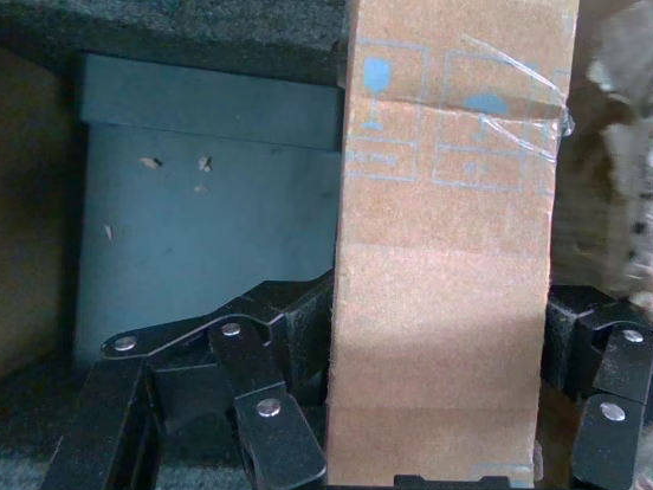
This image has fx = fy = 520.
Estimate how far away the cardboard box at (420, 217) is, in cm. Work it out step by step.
True size ≈ 5.0 cm
Opposite edges: (340, 213), (549, 225)
Size in pixels = √((549 - 340)² + (225 - 213)²) = 209 px
Depth = focal length · true size / size in pixels = 520 · 5.0 / 209 = 12.4 cm
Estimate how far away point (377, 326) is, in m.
0.121
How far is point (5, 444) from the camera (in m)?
0.263
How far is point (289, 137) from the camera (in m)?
0.325
